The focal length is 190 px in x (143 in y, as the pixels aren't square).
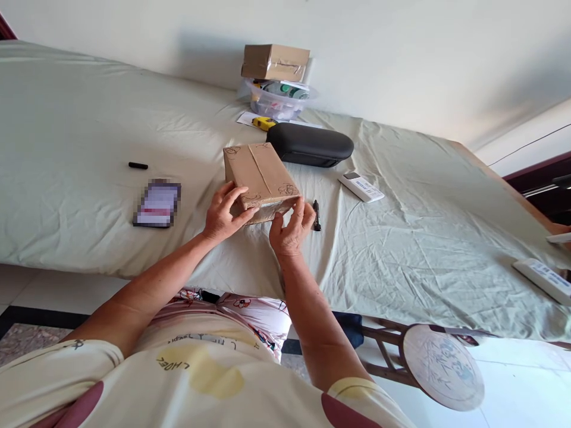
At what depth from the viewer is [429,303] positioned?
53.0 cm

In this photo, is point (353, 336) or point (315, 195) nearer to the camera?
point (315, 195)

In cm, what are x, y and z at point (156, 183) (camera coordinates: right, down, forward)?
(-32.3, -10.3, 41.5)

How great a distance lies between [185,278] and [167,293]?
0.04 m

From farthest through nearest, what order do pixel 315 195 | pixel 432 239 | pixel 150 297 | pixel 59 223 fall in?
1. pixel 432 239
2. pixel 315 195
3. pixel 59 223
4. pixel 150 297

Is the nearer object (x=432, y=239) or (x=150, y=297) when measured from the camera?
(x=150, y=297)

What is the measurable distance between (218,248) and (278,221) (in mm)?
154

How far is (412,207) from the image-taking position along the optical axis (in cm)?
75.8

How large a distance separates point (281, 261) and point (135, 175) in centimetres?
46.4

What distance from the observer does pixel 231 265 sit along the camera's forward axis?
0.38m

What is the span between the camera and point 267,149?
424 millimetres

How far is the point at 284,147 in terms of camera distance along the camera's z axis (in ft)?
1.99

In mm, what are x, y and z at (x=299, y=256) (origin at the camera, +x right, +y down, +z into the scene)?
(26, 115, 400)

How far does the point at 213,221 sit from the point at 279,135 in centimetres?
45.4

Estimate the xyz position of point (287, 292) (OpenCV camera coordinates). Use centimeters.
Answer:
(0.2, 20.0, 37.4)

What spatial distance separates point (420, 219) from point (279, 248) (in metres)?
0.56

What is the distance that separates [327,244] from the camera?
1.676ft

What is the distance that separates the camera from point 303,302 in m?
0.35

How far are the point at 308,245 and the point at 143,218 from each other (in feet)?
1.31

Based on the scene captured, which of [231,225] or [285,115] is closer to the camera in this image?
[231,225]

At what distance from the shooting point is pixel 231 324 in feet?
1.11

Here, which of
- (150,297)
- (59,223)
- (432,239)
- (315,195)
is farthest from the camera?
(432,239)

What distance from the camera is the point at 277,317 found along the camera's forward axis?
1.446 ft
